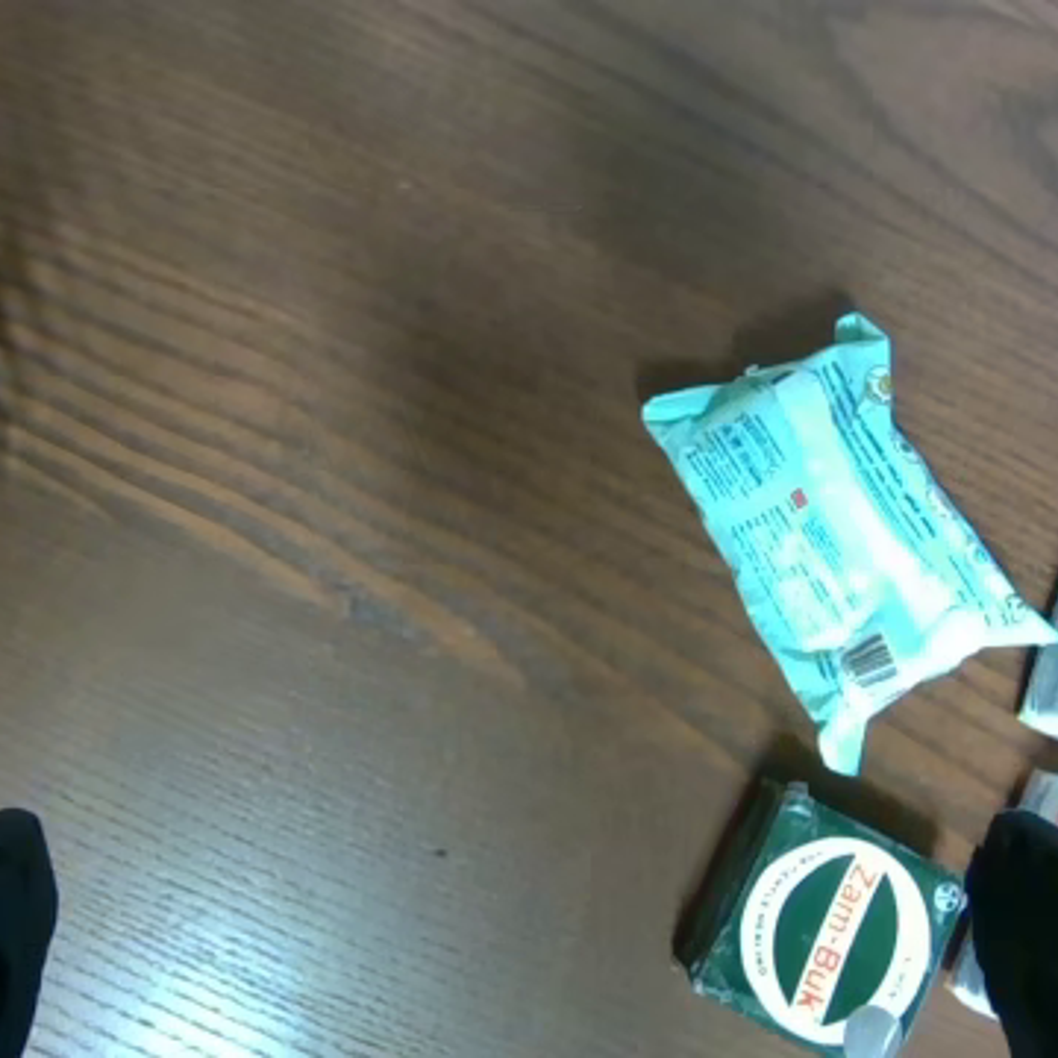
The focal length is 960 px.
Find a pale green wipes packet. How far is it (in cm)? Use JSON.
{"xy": [880, 598], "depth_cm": 27.2}
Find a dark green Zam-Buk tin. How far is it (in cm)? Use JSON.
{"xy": [812, 944], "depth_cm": 26.7}
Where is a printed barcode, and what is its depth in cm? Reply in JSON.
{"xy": [865, 659], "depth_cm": 27.3}
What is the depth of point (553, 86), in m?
0.32
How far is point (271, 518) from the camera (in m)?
0.29
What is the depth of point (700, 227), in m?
0.32
